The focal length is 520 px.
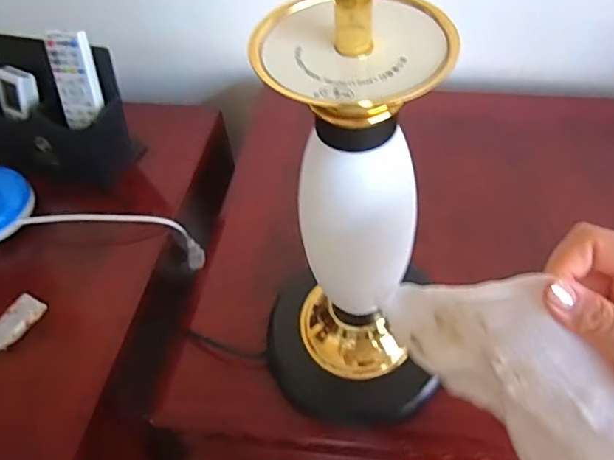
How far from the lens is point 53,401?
1.736ft

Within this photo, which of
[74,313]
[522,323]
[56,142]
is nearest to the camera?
[522,323]

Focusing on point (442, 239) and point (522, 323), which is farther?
point (442, 239)

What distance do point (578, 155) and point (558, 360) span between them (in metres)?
0.498

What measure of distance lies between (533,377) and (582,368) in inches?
0.87

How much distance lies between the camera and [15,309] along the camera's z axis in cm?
58.6

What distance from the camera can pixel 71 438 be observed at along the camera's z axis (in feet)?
1.691

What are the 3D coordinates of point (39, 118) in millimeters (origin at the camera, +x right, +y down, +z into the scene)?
(-326, -143, 661)

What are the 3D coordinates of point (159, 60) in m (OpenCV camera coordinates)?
(-0.242, -0.286, 0.857)

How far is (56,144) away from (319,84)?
0.531 metres

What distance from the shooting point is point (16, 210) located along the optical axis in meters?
0.637

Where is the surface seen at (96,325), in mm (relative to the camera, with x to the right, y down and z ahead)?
(-219, 94, 596)

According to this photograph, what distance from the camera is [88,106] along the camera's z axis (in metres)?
0.636

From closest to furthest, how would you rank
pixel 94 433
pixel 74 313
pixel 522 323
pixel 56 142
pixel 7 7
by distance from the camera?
pixel 522 323 < pixel 94 433 < pixel 74 313 < pixel 56 142 < pixel 7 7

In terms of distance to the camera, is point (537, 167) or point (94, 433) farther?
point (537, 167)

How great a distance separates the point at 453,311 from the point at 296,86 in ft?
0.459

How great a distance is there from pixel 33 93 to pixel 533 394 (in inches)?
25.41

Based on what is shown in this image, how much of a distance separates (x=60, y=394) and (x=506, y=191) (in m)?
0.513

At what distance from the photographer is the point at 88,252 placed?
26.01 inches

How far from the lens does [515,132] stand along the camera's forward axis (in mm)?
662

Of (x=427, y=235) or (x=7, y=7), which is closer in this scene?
(x=427, y=235)

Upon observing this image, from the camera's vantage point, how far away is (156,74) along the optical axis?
860mm

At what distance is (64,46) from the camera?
59.8cm
